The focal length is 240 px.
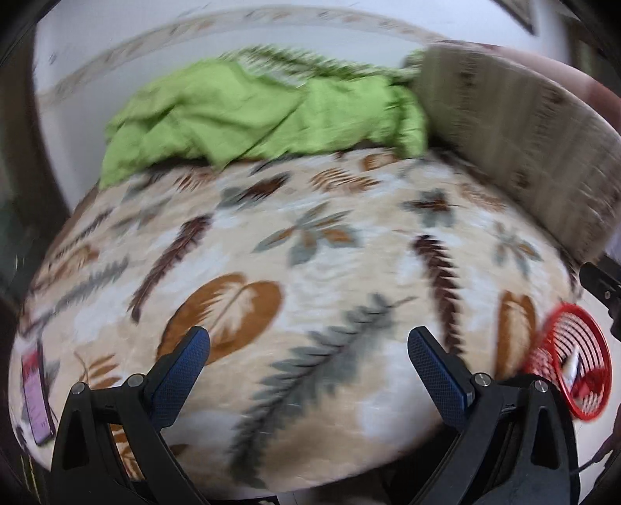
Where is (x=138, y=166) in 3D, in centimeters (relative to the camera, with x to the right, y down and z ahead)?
(-50.3, -25.6, 53.7)

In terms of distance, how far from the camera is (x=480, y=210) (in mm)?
420

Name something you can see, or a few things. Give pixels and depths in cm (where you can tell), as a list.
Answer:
- cream leaf-patterned plush blanket [311,249]: 33.7 cm
- pink-screened phone [35,394]
- crumpled bright green quilt [248,116]: 54.1 cm

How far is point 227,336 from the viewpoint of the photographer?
225 mm

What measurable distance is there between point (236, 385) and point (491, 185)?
0.760m

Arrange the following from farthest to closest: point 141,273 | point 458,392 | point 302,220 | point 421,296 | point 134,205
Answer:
point 134,205, point 302,220, point 141,273, point 421,296, point 458,392

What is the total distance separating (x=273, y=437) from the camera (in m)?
0.155

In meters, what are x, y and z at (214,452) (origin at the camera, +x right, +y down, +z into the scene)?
(-0.082, 0.169, 0.138)

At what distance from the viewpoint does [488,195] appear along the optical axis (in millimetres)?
481

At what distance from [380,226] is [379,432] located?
0.297m

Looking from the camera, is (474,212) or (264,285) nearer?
(264,285)

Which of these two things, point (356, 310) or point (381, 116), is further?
point (381, 116)

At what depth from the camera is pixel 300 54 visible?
0.643 m

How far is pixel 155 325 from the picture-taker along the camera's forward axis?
8.99 inches

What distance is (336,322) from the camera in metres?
0.241

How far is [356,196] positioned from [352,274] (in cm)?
20.9

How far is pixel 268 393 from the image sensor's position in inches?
7.17

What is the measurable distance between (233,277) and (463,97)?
0.746 m
